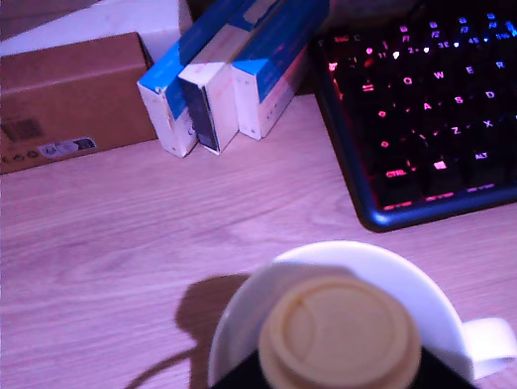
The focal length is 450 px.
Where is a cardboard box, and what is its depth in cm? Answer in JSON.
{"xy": [71, 103], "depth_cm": 23.6}
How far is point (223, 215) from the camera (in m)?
0.253
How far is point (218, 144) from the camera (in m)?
0.268
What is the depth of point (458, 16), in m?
0.277
